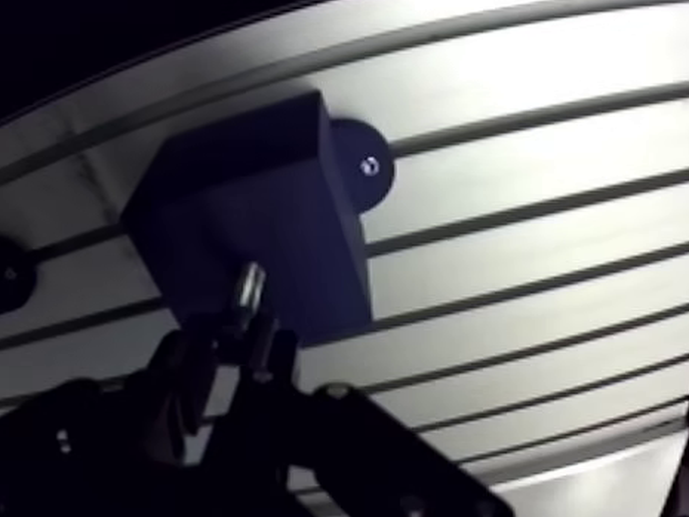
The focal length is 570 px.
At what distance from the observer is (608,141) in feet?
0.834

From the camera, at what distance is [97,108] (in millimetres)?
235

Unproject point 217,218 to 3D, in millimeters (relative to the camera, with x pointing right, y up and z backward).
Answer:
(-44, 14, -192)

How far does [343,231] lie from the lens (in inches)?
7.77

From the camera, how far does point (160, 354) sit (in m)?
0.153

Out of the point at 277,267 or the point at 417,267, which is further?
the point at 417,267

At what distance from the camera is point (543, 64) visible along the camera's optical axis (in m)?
0.232

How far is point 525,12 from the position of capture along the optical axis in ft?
0.734

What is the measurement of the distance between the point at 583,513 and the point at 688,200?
311mm

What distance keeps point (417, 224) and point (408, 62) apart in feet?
0.268

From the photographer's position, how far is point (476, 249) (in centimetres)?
28.8

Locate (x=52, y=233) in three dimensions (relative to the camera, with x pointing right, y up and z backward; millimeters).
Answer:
(-154, 14, -271)

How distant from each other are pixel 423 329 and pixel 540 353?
0.081 meters

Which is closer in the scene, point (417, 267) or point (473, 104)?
point (473, 104)

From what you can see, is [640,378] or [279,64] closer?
[279,64]

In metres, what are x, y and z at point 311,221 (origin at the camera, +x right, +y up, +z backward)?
(-0.011, 0.013, -0.195)

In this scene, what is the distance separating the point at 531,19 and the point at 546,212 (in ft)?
0.329

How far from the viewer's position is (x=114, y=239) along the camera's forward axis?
27.6 centimetres

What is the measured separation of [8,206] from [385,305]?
8.34 inches

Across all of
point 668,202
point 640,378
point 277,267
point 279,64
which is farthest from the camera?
point 640,378

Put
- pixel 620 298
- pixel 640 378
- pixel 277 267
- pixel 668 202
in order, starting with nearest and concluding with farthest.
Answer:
pixel 277 267
pixel 668 202
pixel 620 298
pixel 640 378

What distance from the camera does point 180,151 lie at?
0.225m

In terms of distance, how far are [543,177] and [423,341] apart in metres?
0.118
